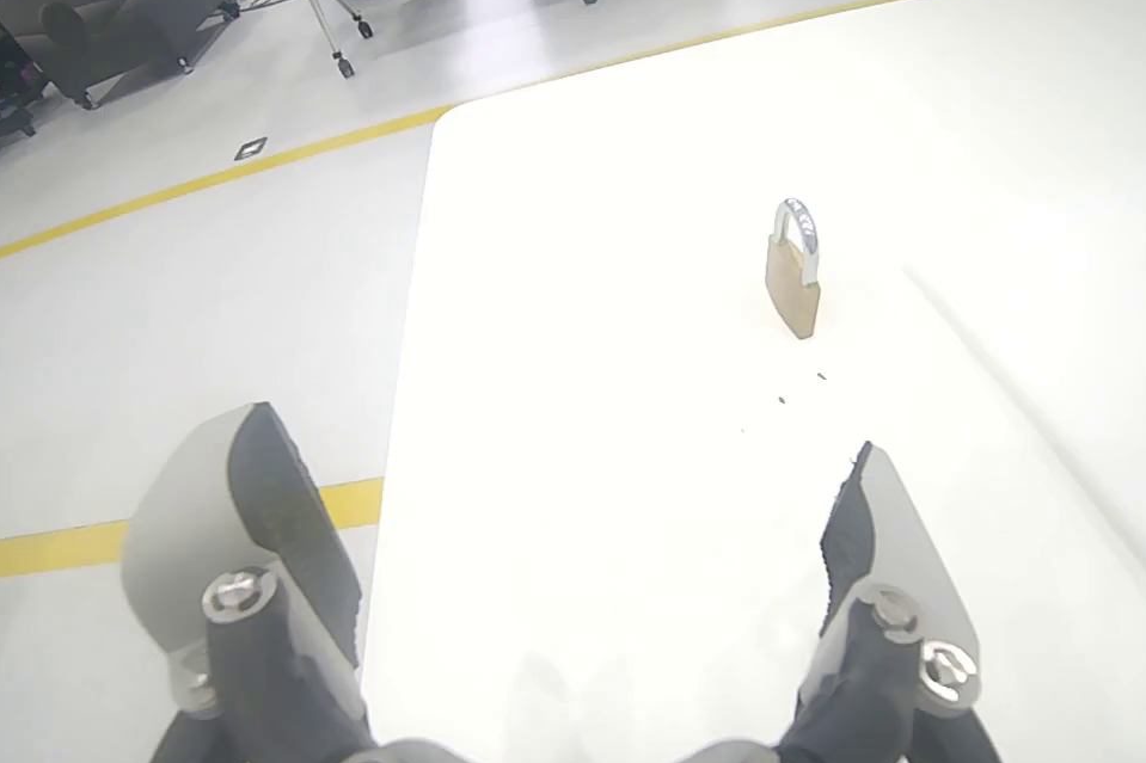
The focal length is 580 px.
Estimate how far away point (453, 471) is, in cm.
28.3
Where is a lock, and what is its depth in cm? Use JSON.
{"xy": [794, 274], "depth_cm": 26.4}
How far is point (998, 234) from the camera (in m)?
0.29
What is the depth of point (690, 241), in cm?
33.4
